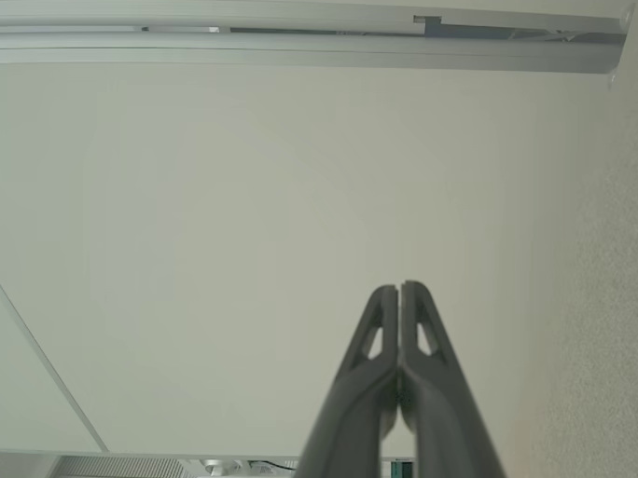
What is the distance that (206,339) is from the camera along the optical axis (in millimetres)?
880

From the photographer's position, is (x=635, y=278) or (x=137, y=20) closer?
(x=635, y=278)

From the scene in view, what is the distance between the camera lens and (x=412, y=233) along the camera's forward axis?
69.4 centimetres

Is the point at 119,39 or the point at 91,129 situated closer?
the point at 119,39

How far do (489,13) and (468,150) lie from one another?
0.571ft

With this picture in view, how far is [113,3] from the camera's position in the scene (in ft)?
1.816

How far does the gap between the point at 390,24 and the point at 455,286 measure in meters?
0.422

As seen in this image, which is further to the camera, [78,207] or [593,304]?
[78,207]

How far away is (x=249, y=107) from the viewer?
0.612m

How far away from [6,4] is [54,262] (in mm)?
393

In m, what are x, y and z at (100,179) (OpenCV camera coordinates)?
(-0.303, -0.085, 0.701)

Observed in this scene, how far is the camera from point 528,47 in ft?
1.702

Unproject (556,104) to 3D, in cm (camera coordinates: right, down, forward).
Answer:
(30.4, -17.3, 54.8)

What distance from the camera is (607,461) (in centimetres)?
27.3

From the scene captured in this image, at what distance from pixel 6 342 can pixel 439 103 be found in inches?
34.82

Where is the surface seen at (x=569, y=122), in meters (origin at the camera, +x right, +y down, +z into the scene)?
(0.328, -0.153, 0.559)

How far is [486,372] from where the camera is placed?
86.1cm

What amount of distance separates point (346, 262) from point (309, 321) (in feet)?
0.497

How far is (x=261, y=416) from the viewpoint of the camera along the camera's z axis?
100.5cm

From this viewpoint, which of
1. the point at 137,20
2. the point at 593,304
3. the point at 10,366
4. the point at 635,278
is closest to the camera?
the point at 635,278

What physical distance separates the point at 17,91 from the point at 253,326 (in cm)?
48.3

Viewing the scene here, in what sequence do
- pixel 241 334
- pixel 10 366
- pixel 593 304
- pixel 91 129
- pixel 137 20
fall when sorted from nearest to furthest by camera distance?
pixel 593 304, pixel 137 20, pixel 91 129, pixel 241 334, pixel 10 366

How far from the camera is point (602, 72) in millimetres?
516
